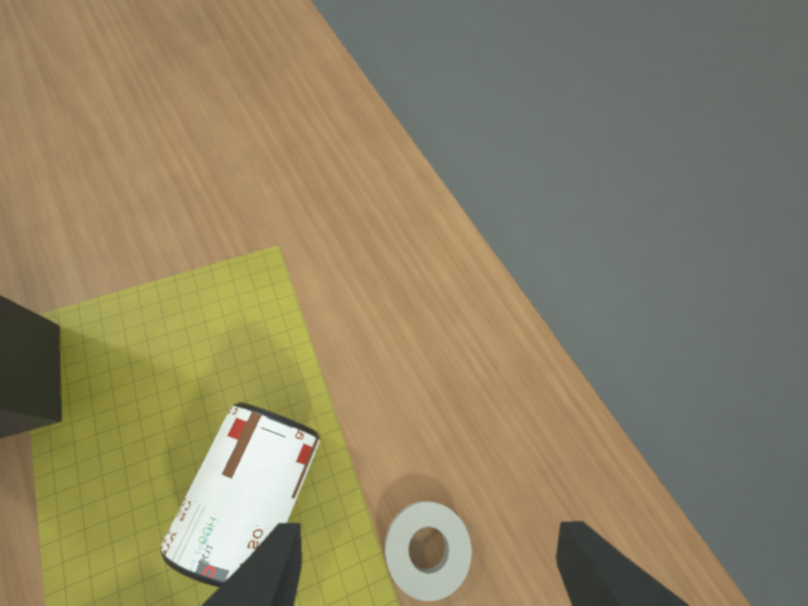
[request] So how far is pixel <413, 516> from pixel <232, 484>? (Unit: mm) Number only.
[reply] 142
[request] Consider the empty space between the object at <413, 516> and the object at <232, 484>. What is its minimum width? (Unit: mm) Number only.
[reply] 77
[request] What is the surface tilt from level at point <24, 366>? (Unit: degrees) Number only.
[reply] 90
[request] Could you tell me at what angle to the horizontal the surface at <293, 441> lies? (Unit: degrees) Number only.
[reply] 39
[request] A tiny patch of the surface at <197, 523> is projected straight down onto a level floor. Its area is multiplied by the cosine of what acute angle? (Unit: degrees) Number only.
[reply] 20
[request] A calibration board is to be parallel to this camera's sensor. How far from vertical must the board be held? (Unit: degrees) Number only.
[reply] 67
